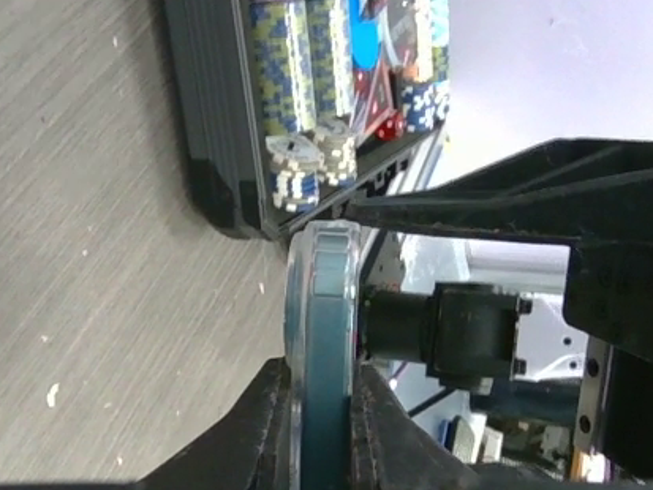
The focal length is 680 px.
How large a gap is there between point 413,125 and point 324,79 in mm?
166

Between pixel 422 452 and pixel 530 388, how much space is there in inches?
37.18

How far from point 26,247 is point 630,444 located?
249mm

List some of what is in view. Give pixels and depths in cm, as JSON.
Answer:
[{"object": "phone", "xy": [318, 422], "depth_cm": 11.7}]

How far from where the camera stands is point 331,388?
0.118m

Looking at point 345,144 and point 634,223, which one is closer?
point 634,223

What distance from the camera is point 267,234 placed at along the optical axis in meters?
0.380

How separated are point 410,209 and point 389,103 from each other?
356 millimetres

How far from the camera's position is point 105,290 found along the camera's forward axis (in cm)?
34.0

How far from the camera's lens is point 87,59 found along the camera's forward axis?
1.059ft

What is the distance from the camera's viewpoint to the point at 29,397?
0.300 meters

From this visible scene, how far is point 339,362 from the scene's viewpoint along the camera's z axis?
119 mm

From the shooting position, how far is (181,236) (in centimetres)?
39.1

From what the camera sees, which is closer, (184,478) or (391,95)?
(184,478)

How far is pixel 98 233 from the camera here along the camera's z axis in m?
0.334

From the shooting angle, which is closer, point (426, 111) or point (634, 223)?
point (634, 223)

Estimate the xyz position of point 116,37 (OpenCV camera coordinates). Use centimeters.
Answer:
(-10.3, -10.1, 33.9)

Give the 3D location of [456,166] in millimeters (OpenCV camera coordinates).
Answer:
(163, -98, 867)
